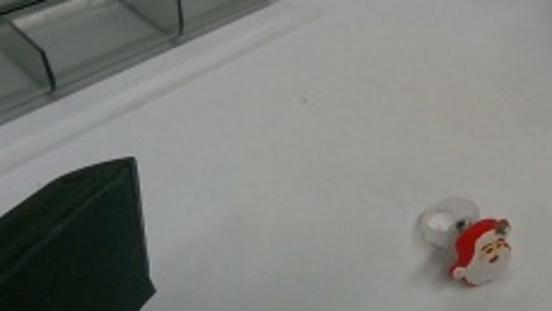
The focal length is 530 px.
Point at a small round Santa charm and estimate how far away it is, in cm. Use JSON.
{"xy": [464, 235], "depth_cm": 16.1}
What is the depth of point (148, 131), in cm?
20.4
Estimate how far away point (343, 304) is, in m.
0.166
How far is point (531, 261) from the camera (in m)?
0.186
